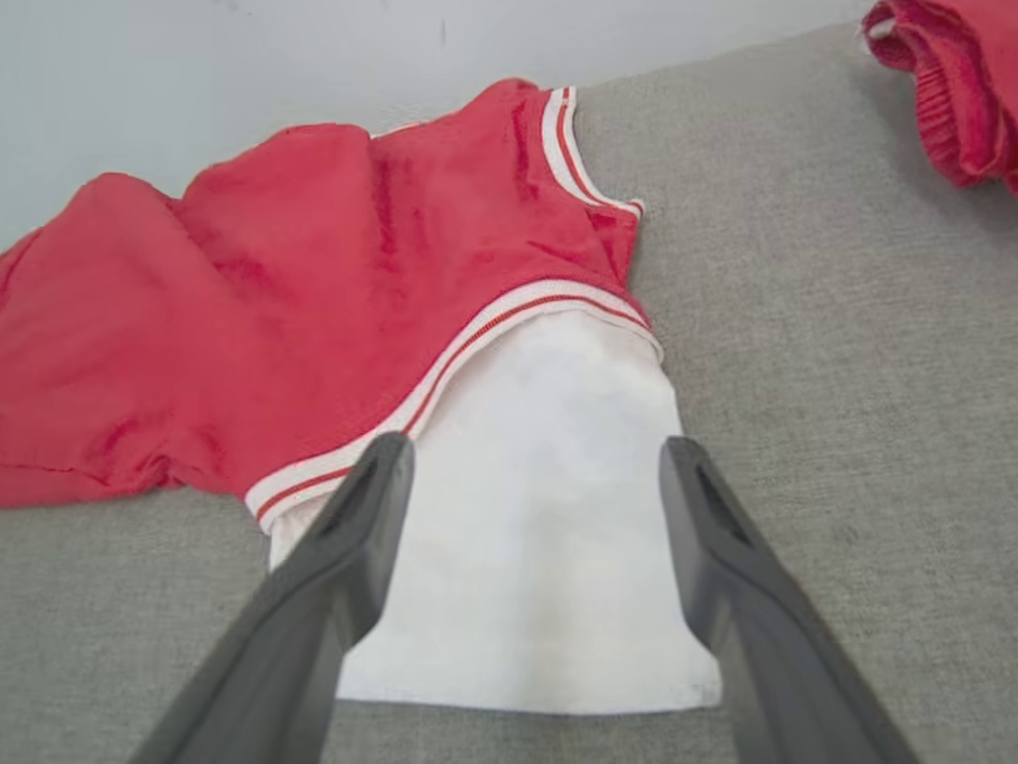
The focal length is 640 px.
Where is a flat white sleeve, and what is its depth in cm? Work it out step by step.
Location: (531, 569)
Edges: (528, 712), (554, 310)
Apparent size = sqrt((554 - 528)^2 + (712 - 310)^2) = 403 px
Real size ≈ 10.8 cm
Depth = focal length * real size / apparent size = 640 * 10.8 / 403 = 17.2 cm
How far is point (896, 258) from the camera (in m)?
0.214
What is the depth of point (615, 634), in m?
0.163
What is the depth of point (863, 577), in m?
0.157
